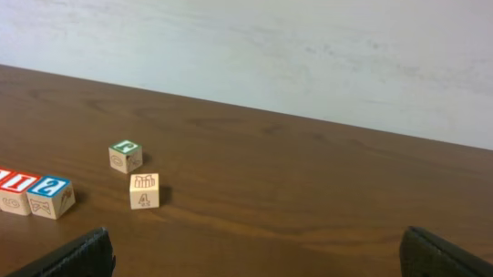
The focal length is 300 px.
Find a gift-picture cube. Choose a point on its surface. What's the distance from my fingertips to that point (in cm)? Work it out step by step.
Where the fingertips would meet: pixel (250, 250), depth ≈ 9.5 cm
Gift-picture cube: pixel (50, 193), depth ≈ 29.2 cm
Ahead = object depth - fingertip depth = 29.2 - 9.5 = 19.7 cm
Right of the fingertips ≈ -20.0 cm
Down from the fingertips ≈ 1.7 cm
Straight-line distance = √(ahead² + right² + down²) = √(19.7² + (-20.0)² + 1.7²) = 28.1 cm
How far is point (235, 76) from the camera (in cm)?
62.1
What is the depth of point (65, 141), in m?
0.424
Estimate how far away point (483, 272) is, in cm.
6.4
